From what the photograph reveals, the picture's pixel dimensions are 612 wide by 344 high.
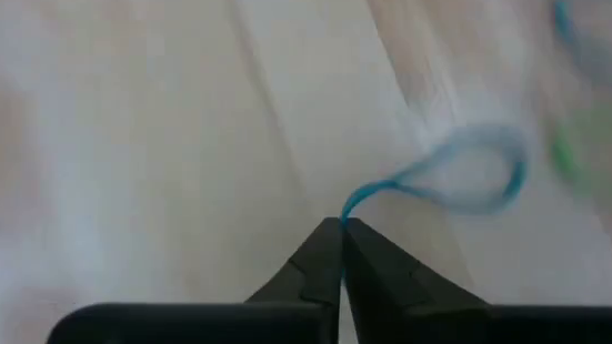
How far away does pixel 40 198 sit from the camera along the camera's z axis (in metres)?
0.141

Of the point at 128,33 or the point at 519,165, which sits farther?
the point at 128,33

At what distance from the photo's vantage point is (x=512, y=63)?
0.388 feet

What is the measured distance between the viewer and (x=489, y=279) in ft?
0.380

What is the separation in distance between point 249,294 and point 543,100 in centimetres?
11.9

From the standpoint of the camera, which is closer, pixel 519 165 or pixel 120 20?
pixel 519 165

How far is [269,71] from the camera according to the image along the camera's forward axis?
130 mm

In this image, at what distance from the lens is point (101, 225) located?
0.136 m

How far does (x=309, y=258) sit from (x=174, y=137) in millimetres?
82

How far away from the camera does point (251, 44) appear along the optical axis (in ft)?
0.432

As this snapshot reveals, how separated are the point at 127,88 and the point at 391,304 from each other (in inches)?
4.92

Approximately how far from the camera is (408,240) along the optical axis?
0.394ft

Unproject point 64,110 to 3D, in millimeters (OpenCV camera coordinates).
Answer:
(-95, -24, 141)

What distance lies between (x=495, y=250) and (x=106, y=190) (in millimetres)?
140

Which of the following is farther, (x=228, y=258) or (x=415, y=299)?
(x=228, y=258)

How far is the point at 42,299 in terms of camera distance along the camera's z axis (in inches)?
5.43

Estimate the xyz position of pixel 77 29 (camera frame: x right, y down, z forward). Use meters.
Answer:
(-0.091, -0.057, 0.142)
